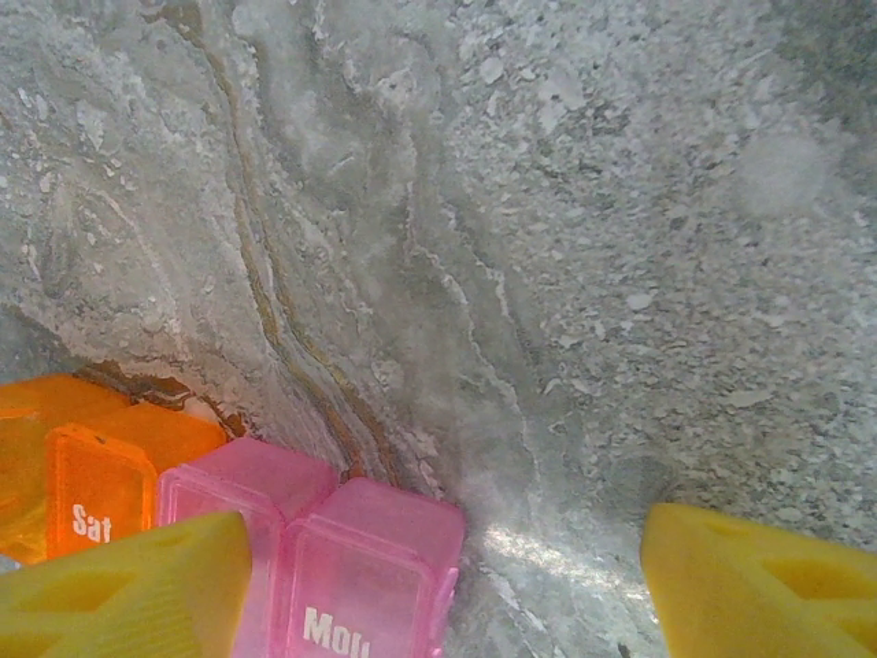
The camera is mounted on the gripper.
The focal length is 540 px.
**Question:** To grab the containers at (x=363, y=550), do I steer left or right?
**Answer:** Left.

